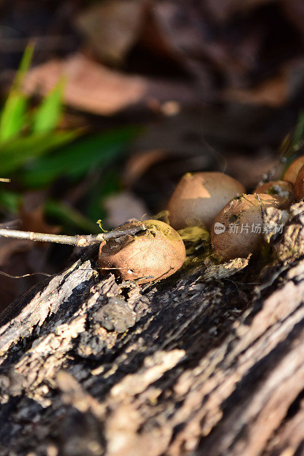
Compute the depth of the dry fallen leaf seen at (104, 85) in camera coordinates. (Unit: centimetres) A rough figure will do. 25 centimetres
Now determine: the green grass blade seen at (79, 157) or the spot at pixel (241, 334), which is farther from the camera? the green grass blade seen at (79, 157)
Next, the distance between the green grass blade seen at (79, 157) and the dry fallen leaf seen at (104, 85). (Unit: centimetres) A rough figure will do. 3 centimetres
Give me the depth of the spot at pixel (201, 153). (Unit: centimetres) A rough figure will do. 26 centimetres
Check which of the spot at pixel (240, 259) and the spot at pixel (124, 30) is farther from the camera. the spot at pixel (124, 30)
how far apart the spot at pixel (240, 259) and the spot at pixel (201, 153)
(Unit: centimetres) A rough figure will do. 13 centimetres
